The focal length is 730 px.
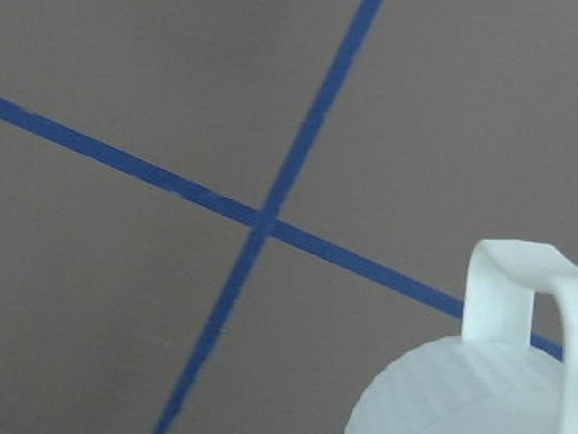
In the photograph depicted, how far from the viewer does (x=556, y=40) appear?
0.390 m

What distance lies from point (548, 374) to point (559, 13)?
0.289m

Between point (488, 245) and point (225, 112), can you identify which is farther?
point (225, 112)

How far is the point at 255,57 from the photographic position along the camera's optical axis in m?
0.376

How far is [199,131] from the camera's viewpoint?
38.0 cm

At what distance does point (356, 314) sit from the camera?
40.6cm

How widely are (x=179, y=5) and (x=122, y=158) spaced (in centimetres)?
8.3

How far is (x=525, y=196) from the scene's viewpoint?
0.404m

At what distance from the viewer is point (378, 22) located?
380 millimetres

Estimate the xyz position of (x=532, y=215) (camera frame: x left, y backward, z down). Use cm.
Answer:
(-13.6, -40.6, -0.1)

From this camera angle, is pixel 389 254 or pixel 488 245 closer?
pixel 488 245

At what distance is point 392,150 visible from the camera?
392 millimetres

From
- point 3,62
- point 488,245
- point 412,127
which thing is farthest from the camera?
point 412,127

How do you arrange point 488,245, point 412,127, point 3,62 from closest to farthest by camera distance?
point 488,245 < point 3,62 < point 412,127

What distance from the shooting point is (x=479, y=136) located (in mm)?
395

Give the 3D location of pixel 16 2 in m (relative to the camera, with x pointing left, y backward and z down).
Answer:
(0.133, -0.361, -0.105)

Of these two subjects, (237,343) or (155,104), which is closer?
(155,104)

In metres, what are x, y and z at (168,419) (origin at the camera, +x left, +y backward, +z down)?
(0.066, -0.405, 0.110)

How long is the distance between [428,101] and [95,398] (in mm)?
239

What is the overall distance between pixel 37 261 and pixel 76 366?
6.1 centimetres

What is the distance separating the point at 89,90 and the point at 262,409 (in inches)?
7.66

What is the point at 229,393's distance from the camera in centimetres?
40.6

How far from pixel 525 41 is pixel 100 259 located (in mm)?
253
